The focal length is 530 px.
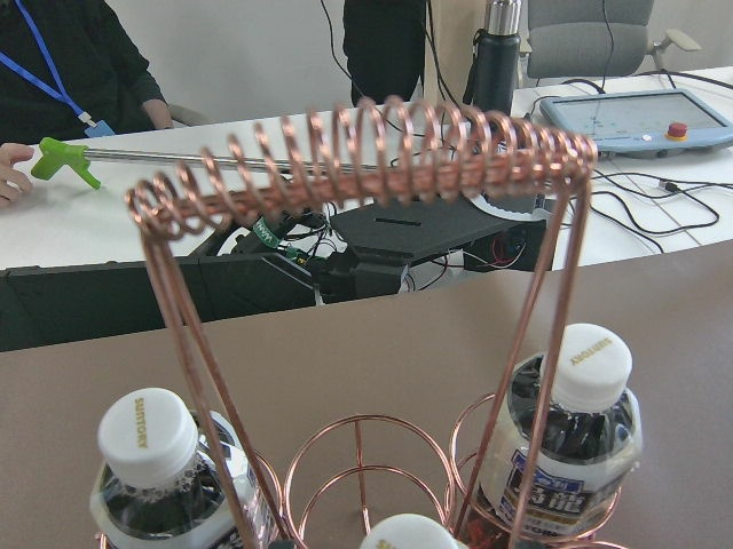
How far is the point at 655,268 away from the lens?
0.558 m

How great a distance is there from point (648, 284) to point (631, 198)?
1.181 feet

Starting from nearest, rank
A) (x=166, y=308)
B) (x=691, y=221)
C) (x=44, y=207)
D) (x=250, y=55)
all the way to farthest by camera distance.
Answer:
(x=166, y=308) < (x=691, y=221) < (x=44, y=207) < (x=250, y=55)

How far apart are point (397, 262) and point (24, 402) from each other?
1.173 feet

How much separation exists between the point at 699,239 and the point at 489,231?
389mm

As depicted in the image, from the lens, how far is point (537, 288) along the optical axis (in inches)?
5.86

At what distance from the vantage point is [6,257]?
2.567ft

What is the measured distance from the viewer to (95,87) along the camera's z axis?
1.170 metres

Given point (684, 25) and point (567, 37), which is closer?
point (567, 37)

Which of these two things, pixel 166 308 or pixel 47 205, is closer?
pixel 166 308

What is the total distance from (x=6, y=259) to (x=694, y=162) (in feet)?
3.664

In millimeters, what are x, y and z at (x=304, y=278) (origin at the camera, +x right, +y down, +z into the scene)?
(-64, 1, 541)

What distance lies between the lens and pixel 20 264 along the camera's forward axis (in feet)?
2.523

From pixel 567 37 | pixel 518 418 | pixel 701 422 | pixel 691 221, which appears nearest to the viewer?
pixel 518 418

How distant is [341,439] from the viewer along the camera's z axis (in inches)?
16.32

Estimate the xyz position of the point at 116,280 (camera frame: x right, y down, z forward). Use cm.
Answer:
(-24.5, 0.3, 52.0)

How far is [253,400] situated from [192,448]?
262 mm

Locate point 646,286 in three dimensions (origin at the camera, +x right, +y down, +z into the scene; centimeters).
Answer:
(28.2, 0.9, 53.7)

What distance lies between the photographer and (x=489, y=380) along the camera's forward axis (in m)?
0.454

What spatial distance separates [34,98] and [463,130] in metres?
1.278

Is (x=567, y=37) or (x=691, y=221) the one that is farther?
(x=567, y=37)

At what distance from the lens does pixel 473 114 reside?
0.104 meters

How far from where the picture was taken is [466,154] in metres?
0.102
